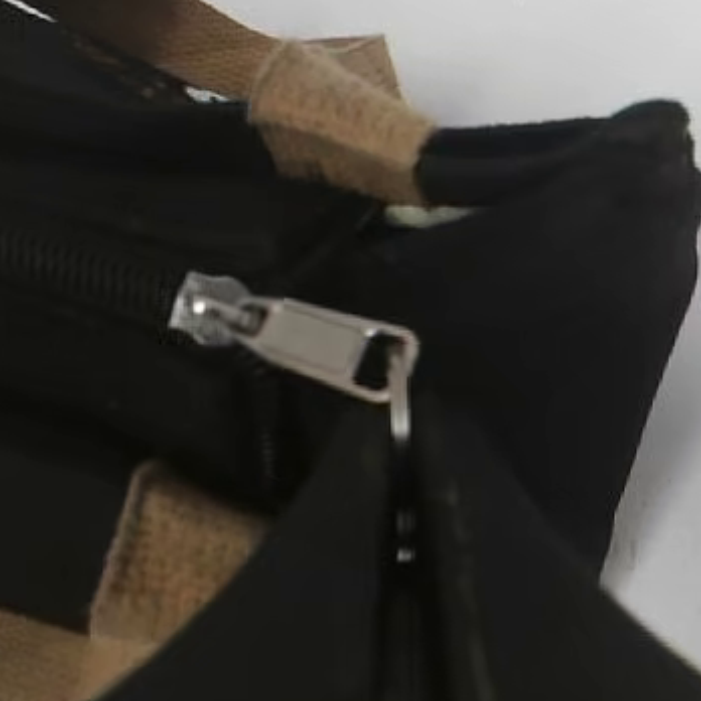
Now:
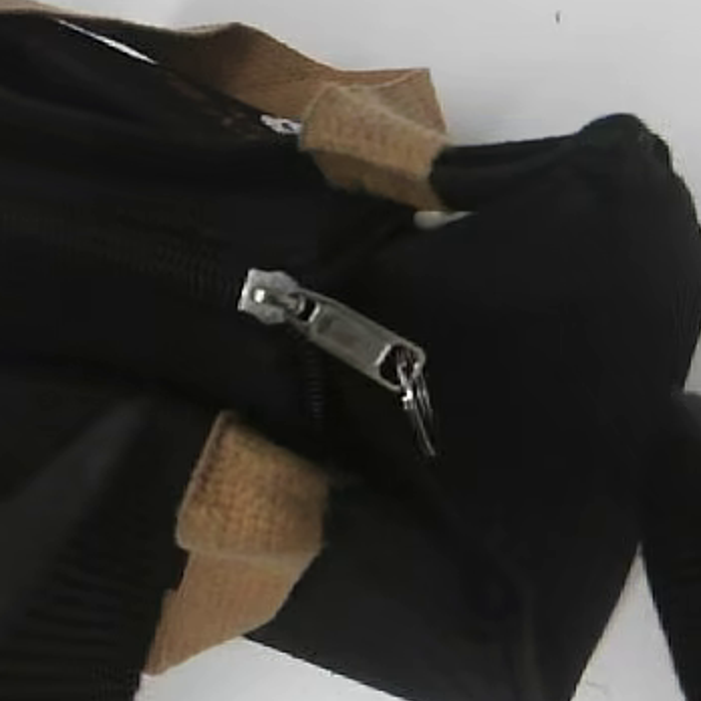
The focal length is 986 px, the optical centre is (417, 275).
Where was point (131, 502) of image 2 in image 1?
on the gripper
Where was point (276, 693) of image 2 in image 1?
out of view
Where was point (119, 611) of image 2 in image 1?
on the gripper
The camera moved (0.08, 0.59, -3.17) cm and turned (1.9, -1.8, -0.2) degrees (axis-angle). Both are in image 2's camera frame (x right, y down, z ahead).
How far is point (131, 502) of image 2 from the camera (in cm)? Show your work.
Same point in image 1: it moves with the camera, so can't triangulate
Depth ≈ 10.5 cm
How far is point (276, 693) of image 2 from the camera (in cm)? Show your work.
Same point in image 1: out of view, so can't triangulate
Depth ≈ 34.0 cm
